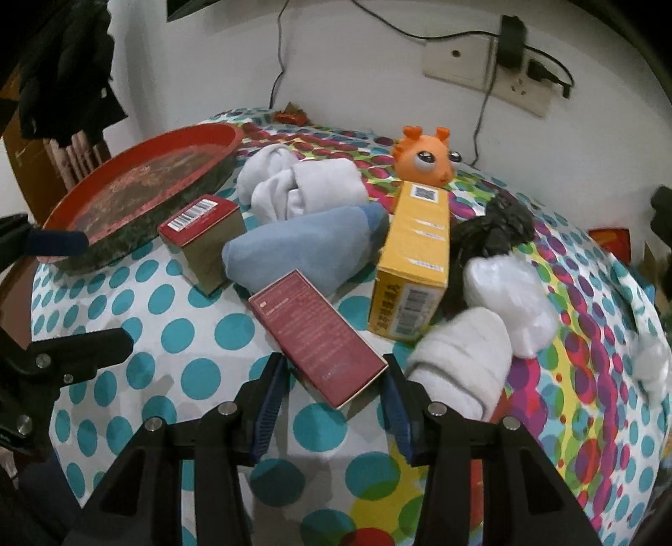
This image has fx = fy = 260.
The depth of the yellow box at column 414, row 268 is 10.3 cm.
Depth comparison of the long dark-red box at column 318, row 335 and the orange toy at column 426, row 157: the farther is the orange toy.
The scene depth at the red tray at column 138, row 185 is 27.6 cm.
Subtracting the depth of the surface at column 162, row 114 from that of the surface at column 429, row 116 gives -33.0 cm.
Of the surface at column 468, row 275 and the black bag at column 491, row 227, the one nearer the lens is the surface at column 468, row 275.
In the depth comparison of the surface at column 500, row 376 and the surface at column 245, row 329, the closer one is the surface at column 500, row 376.
